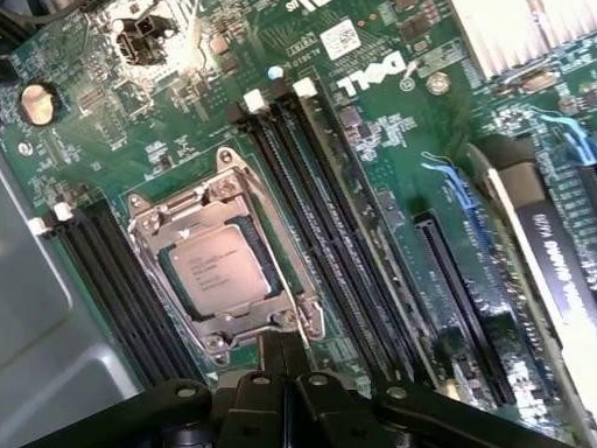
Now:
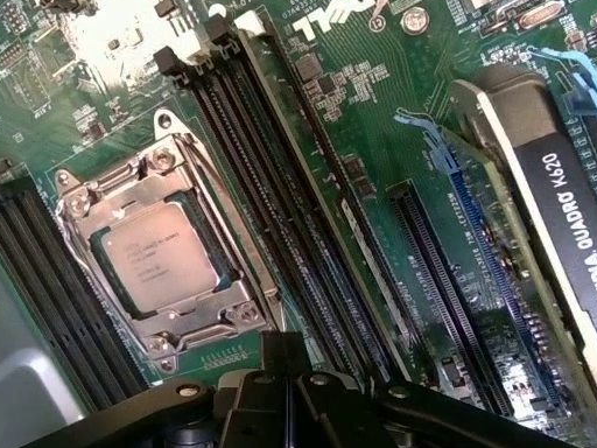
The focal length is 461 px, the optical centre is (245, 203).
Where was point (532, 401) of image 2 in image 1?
[532, 392]
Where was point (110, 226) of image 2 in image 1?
[176, 244]
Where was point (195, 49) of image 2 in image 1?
[259, 105]
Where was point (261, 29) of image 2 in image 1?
[315, 91]
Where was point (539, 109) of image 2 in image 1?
[531, 181]
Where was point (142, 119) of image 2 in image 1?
[206, 154]
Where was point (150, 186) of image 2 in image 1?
[213, 211]
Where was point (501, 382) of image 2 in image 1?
[507, 375]
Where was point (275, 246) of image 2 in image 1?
[318, 261]
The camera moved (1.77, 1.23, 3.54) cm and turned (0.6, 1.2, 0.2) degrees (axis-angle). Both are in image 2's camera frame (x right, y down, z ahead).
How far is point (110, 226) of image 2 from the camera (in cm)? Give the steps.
Match in image 1: (176, 244)
Lens distortion: small
Corrected for the turn = (176, 244) rotated by (-0.6, -1.2, -0.2) degrees = (166, 249)
Shift in x = 166 - 110 = 56 px
Pixels from centre = 166 - 245 = -79 px
Depth = (focal length · move right - pixels from centre · move ahead) / shift = (461 · 1.77 - (-79) · 3.54) / 56 = (815.97 - (-279.66)) / 56 = 1095.63 / 56 = 19.6 cm
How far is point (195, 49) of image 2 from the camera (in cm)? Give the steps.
Match in image 1: (259, 105)
Lens distortion: small
Corrected for the turn = (259, 105) rotated by (-0.6, -1.2, -0.2) degrees = (249, 110)
Shift in y = 110 - 49 = 61 px
Pixels from centre = 110 - 203 = -93 px
Depth = (focal length · move down - pixels from centre · move ahead) / shift = (461 · 1.23 - (-93) · 3.54) / 61 = (567.03 - (-329.22)) / 61 = 896.25 / 61 = 14.7 cm
